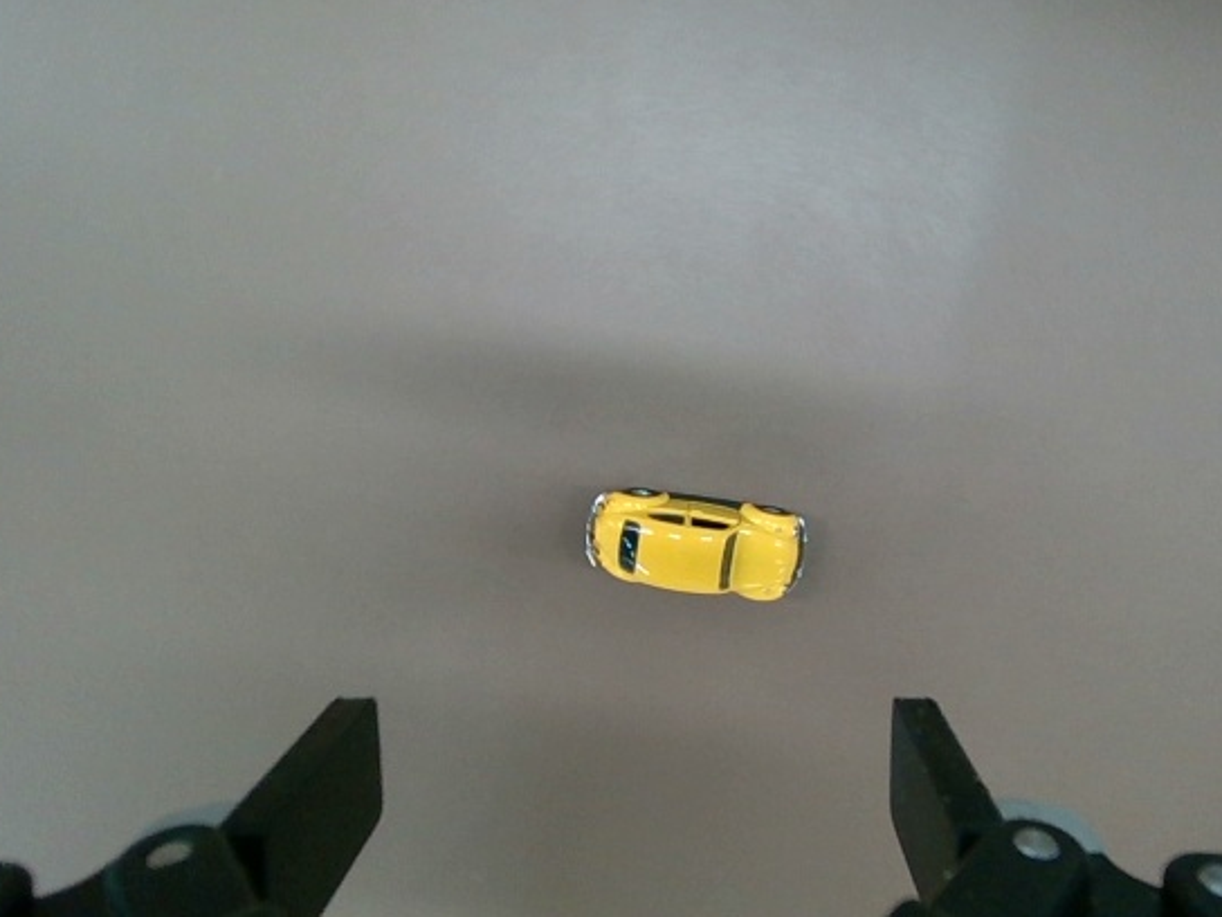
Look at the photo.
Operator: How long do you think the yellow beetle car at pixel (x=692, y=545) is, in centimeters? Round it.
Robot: 11 centimeters
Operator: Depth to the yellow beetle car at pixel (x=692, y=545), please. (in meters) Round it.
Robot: 0.43 meters
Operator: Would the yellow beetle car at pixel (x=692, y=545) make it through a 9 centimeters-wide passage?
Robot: Yep
